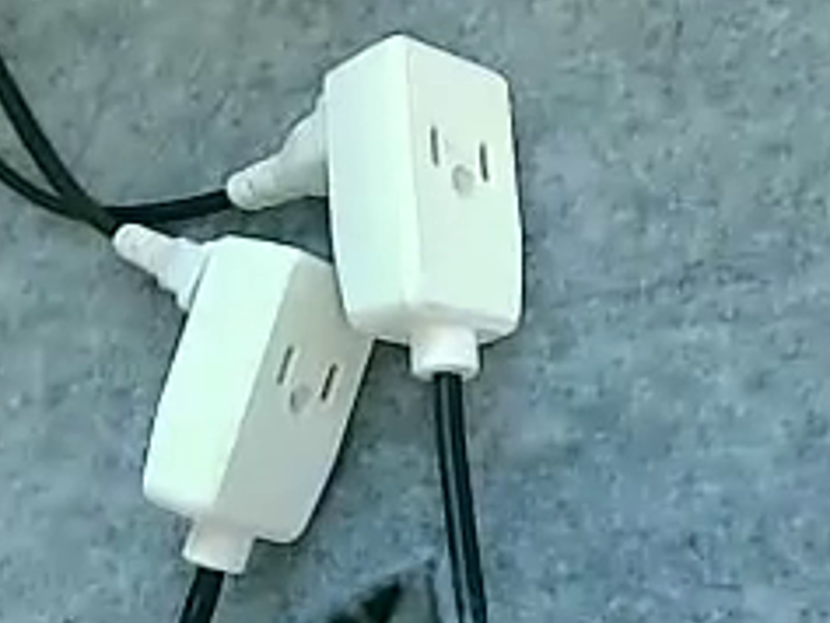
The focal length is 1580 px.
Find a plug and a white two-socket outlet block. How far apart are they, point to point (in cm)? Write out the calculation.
Plug: at (271, 362), depth ≈ 27.6 cm
White two-socket outlet block: at (425, 215), depth ≈ 27.6 cm
Offset across the image ≈ 3.7 cm
Depth offset = 27.6 - 27.6 = 0.0 cm
Total distance = √(offset across the image² + depth offset²) = √(3.7² + 0.0²) = 3.7 cm
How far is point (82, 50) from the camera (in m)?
0.40
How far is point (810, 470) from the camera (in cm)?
26.6
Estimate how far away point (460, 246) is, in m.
0.28
